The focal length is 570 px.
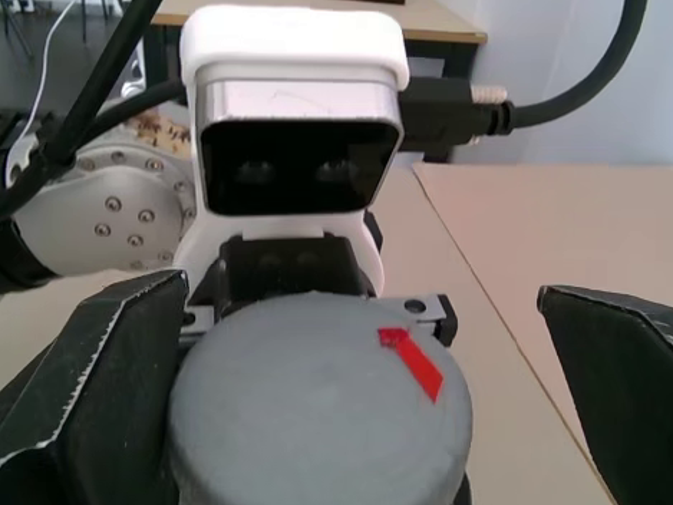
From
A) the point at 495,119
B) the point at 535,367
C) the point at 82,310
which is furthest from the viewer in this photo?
the point at 535,367

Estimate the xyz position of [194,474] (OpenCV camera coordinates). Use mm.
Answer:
(-20, 31, 79)

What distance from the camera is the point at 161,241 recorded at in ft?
0.726

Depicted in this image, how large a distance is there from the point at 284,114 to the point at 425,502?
7.1 centimetres

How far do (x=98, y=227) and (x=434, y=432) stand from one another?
171mm

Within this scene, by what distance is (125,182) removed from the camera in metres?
0.204

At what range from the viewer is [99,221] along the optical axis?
0.211 m

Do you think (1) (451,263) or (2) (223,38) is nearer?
(2) (223,38)

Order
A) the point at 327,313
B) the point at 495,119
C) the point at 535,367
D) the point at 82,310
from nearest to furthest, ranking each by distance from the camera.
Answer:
1. the point at 82,310
2. the point at 327,313
3. the point at 495,119
4. the point at 535,367

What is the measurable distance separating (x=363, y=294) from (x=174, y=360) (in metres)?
0.064

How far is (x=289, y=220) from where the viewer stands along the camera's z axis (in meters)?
0.148

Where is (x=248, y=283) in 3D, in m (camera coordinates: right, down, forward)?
(-0.021, 0.008, 0.139)

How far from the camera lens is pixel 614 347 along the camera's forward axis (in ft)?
0.268

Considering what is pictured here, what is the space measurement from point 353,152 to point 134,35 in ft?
0.171

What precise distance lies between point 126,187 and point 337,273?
0.326 ft

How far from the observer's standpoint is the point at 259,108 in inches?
4.21

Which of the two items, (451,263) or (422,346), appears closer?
(422,346)

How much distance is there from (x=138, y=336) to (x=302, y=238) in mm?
83

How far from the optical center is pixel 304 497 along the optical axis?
76 millimetres

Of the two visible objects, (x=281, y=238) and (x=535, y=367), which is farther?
(x=535, y=367)

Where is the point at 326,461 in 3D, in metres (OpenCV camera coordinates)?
(-0.001, 0.029, 0.079)

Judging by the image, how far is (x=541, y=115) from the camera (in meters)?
0.140

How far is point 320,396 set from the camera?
87 mm
